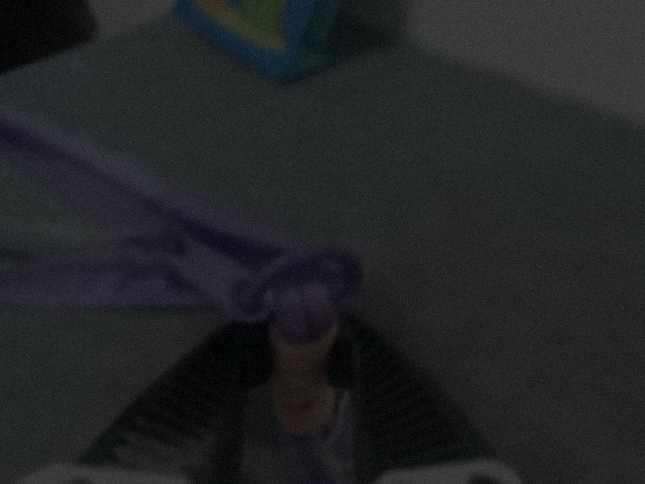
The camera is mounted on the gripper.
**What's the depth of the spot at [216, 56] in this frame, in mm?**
508 mm

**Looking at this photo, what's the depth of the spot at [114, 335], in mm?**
275 mm

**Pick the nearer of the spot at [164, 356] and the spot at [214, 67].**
The spot at [164, 356]

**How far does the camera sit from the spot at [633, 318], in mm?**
264 mm

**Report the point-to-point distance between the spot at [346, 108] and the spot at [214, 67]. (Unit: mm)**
155 mm

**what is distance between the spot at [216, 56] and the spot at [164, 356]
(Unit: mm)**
351 mm

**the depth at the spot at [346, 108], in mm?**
427 mm

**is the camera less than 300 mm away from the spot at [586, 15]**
Nope

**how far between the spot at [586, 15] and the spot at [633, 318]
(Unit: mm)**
250 mm

